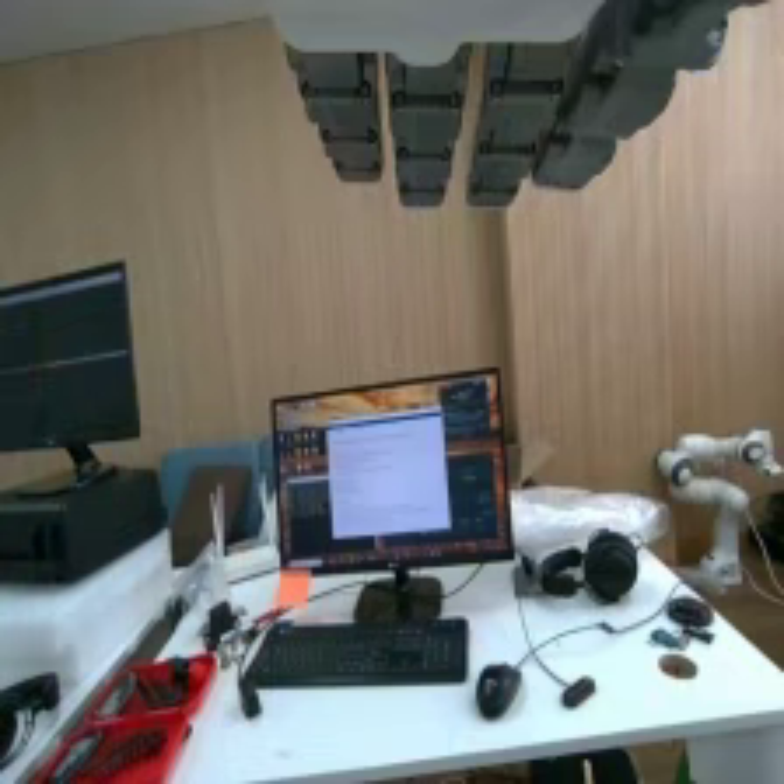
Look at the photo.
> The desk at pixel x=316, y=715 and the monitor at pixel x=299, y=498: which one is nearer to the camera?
desk
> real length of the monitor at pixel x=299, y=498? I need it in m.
0.520
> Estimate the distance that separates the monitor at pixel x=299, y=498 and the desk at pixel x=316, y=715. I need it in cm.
38.2
